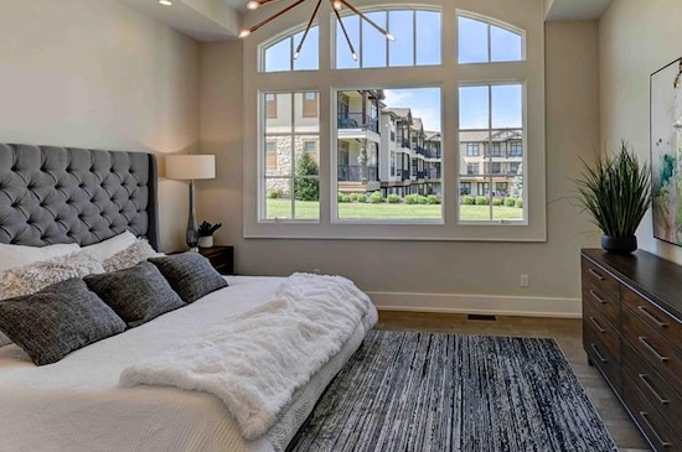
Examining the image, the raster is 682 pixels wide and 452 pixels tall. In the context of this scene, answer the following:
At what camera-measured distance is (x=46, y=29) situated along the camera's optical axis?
130 inches

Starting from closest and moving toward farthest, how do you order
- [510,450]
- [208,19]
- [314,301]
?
[510,450] → [314,301] → [208,19]

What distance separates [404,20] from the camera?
5.09 metres

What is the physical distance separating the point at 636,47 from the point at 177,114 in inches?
160

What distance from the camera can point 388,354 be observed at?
3734mm

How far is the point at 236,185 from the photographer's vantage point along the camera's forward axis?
539 cm

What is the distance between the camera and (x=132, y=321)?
269 cm

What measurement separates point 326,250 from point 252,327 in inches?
113

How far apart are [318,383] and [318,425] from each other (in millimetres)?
262

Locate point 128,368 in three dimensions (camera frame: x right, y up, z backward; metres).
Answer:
(-0.81, -0.55, -1.90)

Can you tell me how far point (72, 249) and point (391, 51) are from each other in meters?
3.55

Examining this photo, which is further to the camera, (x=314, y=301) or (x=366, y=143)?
(x=366, y=143)

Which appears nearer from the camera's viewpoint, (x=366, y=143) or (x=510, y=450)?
(x=510, y=450)

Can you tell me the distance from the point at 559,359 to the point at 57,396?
3.21m

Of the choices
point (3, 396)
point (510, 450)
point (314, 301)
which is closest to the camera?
point (3, 396)

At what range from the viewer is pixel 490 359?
362 cm

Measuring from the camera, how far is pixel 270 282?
368 cm

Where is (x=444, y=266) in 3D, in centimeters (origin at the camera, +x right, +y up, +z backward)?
(105, -41, -504)

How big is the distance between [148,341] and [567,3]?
4.21 meters

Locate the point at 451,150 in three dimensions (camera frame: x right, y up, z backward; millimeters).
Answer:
(1118, 763, -4989)

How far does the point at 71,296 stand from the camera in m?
2.41

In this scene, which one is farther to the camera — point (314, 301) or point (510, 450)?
point (314, 301)

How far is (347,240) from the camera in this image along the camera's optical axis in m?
5.22
